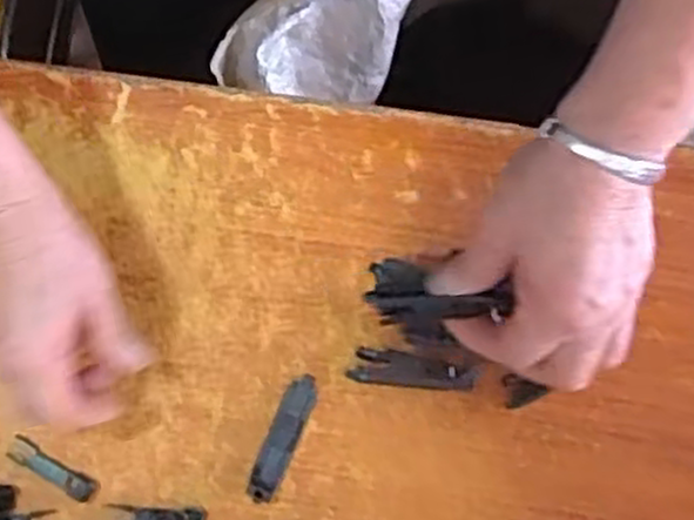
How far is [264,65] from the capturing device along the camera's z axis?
0.588 m

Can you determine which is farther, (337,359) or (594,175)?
(337,359)

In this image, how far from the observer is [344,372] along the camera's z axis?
0.528m

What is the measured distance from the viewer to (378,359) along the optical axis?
0.528m

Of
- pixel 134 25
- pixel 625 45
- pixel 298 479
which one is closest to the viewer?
pixel 625 45

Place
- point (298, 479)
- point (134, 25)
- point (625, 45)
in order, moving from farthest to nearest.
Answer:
point (134, 25) > point (298, 479) > point (625, 45)

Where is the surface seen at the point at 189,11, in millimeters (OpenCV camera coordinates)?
(-114, -181, 623)

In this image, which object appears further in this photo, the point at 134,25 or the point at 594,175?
the point at 134,25

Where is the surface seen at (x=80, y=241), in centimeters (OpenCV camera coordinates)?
(-13.0, -0.9, 41.6)

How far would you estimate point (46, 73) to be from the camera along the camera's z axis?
20.81 inches

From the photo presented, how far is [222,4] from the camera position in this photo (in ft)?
2.061

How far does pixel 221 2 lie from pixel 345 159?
175 mm

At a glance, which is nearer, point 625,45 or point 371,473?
point 625,45

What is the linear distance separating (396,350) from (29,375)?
0.217 m

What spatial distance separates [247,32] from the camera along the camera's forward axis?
58.4 centimetres

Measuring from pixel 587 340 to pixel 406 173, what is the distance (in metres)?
0.165

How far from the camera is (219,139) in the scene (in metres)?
0.539

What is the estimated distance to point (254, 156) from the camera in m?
0.541

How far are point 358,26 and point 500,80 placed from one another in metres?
0.363

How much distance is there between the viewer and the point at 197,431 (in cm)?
51.6

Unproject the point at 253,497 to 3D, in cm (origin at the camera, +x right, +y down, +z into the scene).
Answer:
(-5.5, 13.6, 50.8)

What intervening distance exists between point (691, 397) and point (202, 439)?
285 mm

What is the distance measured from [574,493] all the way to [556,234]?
204 mm
